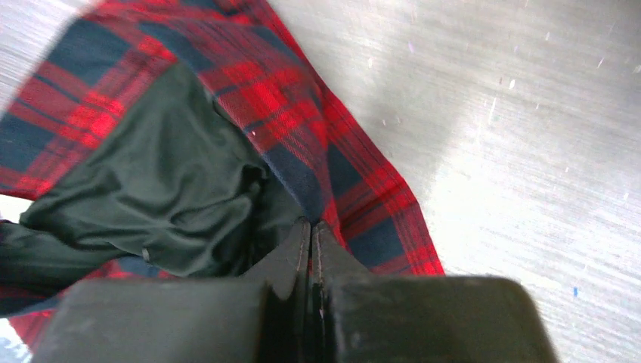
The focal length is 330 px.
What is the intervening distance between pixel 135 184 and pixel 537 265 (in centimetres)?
33.7

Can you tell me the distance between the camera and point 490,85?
0.260 m

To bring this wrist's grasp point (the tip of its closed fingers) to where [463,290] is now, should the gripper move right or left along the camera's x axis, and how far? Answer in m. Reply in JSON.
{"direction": "right", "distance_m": 0.018}

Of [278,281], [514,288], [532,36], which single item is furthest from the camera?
[532,36]

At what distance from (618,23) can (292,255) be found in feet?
1.010

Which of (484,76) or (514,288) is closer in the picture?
(514,288)

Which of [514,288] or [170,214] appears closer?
[514,288]

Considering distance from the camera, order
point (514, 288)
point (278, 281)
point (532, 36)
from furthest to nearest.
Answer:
point (532, 36)
point (278, 281)
point (514, 288)

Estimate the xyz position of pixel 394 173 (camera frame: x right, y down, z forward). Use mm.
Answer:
(66, -10, 280)

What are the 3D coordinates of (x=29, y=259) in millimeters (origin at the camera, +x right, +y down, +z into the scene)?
(-233, 60, 262)

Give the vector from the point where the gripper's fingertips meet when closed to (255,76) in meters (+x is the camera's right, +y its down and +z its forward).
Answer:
(-0.037, -0.089, 0.065)

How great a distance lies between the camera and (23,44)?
323 mm

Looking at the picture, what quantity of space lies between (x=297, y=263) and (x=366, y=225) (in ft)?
0.636

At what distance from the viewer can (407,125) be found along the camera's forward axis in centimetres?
27.4

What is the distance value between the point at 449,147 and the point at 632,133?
0.134m

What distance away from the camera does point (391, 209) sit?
27.8 centimetres

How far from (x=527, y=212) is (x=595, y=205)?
51 mm

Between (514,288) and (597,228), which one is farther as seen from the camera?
(597,228)

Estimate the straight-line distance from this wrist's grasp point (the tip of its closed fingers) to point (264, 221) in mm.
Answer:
122

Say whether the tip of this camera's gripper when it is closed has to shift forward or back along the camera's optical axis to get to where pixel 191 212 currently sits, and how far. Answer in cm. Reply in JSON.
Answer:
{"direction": "forward", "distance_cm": 11.1}

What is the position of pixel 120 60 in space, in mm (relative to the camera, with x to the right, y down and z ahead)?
(-144, -92, 238)

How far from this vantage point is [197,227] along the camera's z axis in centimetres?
25.5

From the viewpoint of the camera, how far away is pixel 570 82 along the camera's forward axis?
0.824ft

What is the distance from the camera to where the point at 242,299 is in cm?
3.4

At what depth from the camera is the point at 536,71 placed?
0.833 ft

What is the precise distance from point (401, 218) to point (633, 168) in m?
0.182

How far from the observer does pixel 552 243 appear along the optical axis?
0.879 feet
